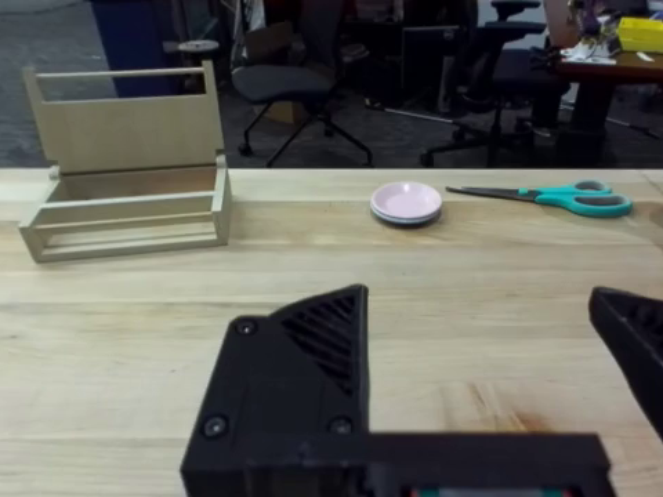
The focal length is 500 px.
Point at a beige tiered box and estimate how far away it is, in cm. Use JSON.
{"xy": [138, 198], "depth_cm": 52.0}
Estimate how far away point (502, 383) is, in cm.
37.5
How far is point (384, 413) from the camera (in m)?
0.353
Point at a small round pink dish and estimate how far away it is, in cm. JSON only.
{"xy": [408, 199], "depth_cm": 58.9}
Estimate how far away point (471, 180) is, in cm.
64.8
